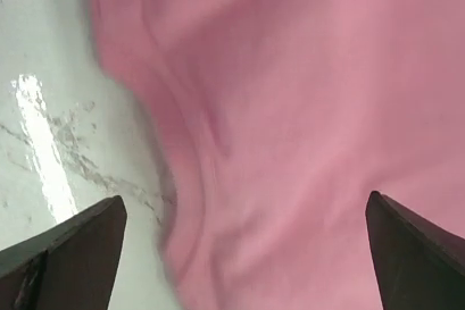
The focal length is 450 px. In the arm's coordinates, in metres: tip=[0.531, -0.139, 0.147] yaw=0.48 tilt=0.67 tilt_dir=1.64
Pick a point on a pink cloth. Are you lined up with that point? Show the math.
Pink cloth: at (329, 38)
Where the gripper would land if it went straight down: (182, 126)
Gap right in the picture ≈ 0.093 m
Gap up in the picture ≈ 0.049 m
Picture right, in the arm's axes = (cos(yaw), sin(yaw)) = (cos(0.48), sin(0.48)) = (0.887, 0.462)
Picture up, in the arm's axes = (-sin(yaw), cos(yaw)) = (-0.462, 0.887)
Move = gap right · picture right + gap up · picture up = 0.093 · (0.887, 0.462) + 0.049 · (-0.462, 0.887) = (0.060, 0.086) m
Target = tip + move = (0.531, -0.139) + (0.060, 0.086) = (0.591, -0.053) m
Distance to move = √(0.060² + 0.086²) = 0.105 m
Lined up (within 0.02 m)? 0.105 ≥ 0.02, so no
